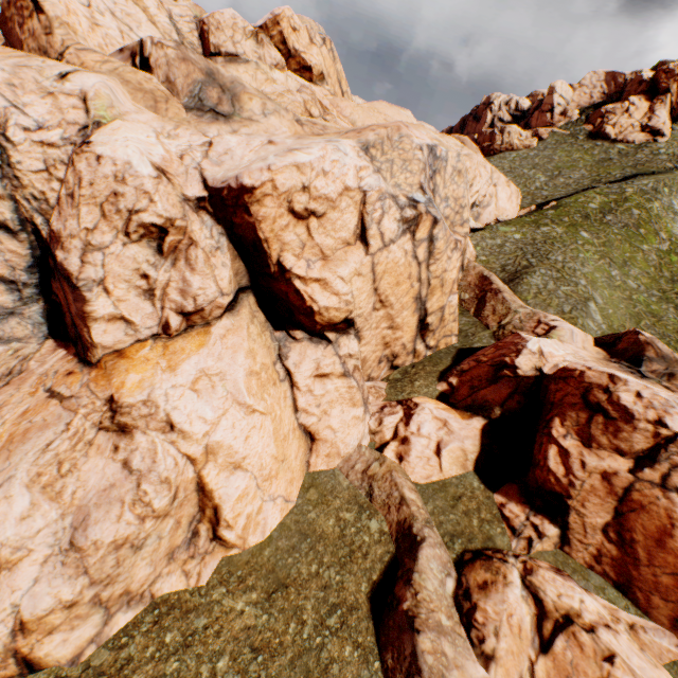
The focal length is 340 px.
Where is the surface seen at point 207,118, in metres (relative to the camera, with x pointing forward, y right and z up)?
(21.47, -8.35, 13.99)

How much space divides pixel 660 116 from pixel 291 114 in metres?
77.4

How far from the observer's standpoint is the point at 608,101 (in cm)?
7231

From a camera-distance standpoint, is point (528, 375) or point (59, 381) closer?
point (59, 381)

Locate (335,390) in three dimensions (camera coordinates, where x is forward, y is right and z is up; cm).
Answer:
(1933, -21, -293)

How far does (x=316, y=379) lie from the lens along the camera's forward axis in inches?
753

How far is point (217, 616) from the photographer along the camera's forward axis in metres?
12.8

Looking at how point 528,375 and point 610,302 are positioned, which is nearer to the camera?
point 528,375

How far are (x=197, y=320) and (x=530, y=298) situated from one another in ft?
93.0

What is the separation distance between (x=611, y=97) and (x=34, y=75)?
99094 millimetres

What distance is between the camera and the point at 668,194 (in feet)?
143

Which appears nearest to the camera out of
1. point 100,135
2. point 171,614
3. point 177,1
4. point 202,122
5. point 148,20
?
point 171,614

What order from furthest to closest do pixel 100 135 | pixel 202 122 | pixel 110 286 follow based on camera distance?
1. pixel 202 122
2. pixel 100 135
3. pixel 110 286

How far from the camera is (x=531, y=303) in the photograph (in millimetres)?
30422

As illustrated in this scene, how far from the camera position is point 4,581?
10984 mm

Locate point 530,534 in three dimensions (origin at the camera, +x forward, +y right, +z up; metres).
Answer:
(15.58, 8.79, -8.98)

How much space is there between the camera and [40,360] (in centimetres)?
1853

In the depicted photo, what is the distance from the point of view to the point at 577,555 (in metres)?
15.0

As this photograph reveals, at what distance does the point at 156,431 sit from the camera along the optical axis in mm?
14070

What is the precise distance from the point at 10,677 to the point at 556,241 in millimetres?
47945

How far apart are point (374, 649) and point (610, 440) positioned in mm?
13731

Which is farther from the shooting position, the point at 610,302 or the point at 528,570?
the point at 610,302

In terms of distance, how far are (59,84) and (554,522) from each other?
107ft
